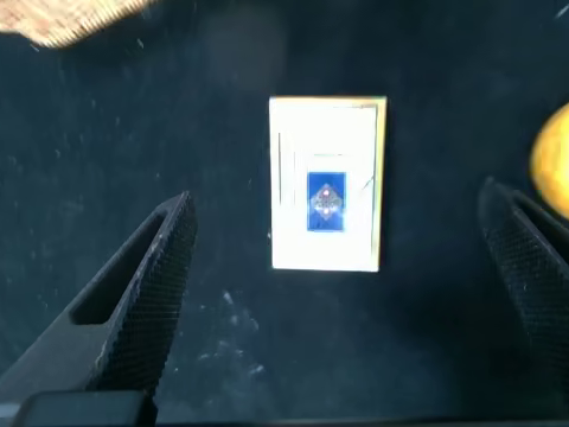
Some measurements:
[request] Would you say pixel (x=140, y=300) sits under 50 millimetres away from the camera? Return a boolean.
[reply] False
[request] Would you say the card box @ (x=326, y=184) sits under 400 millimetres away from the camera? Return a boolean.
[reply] True
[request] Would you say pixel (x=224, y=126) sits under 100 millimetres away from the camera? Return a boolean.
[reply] False
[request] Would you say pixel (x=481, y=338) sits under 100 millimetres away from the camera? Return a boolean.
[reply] False
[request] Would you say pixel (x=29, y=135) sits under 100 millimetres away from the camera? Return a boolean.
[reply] False
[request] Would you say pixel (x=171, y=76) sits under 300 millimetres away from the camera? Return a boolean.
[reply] True
